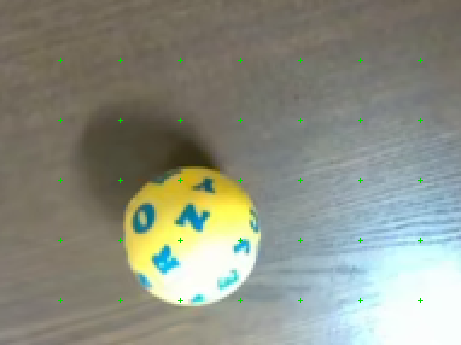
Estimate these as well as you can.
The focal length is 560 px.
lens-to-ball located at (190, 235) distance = 9.7 inches
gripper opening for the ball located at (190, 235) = 2.5 inches
